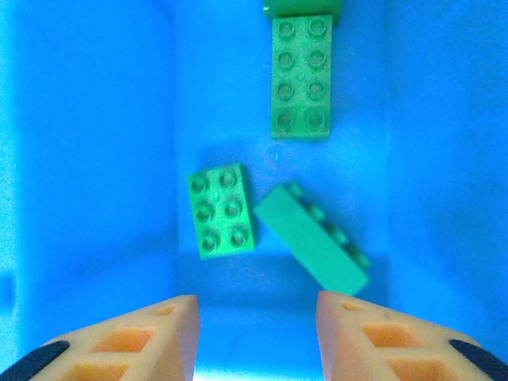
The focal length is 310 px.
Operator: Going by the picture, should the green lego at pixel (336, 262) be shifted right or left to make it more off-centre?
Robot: right
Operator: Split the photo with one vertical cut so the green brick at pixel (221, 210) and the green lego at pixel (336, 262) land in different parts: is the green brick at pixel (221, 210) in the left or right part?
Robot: left
